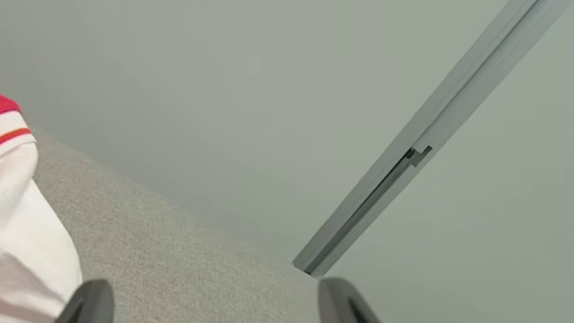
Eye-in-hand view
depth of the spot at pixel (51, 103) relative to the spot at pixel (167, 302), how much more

roughly 381 mm

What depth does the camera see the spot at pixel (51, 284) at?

roughly 217 mm

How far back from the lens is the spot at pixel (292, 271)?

roughly 485 mm

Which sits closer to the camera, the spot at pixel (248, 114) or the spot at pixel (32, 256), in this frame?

the spot at pixel (32, 256)

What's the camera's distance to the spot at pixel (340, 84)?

roughly 741 mm

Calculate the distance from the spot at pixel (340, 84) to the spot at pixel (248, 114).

roughly 130 mm

